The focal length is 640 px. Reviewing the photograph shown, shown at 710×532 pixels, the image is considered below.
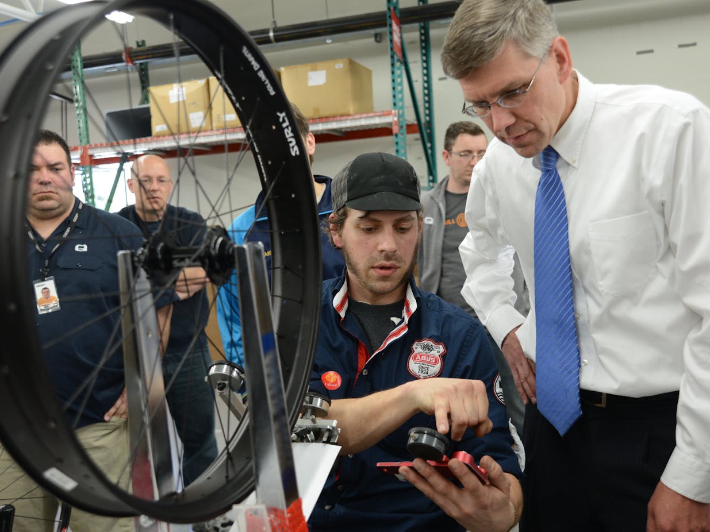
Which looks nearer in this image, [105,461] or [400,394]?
[400,394]

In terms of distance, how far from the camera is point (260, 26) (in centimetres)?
480

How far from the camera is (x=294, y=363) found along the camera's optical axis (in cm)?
99

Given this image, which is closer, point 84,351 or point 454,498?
point 454,498

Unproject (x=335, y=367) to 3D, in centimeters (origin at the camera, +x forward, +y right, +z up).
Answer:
(134, -4, -21)

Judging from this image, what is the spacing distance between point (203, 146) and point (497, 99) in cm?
394

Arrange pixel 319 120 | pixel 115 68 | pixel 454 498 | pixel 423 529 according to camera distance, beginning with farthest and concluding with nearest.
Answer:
pixel 115 68, pixel 319 120, pixel 423 529, pixel 454 498

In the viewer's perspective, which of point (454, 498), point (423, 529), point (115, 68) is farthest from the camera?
point (115, 68)

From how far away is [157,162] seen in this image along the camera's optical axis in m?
2.79

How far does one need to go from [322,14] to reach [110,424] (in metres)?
3.60

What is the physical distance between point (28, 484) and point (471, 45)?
5.28ft

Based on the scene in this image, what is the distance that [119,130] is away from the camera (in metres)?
4.63

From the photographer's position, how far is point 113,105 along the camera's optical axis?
5.33 m

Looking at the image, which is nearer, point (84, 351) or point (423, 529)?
point (423, 529)

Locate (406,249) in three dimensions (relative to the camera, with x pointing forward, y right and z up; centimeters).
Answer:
(143, 12, 4)

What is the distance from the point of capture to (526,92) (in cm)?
110

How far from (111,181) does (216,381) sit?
180 inches

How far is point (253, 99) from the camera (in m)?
0.97

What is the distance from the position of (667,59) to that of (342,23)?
2089 millimetres

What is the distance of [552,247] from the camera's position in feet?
4.06

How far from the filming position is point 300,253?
1.06 m

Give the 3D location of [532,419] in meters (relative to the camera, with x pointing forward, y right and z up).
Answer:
(1.42, 0.39, -0.34)

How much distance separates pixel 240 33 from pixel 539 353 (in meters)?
0.85
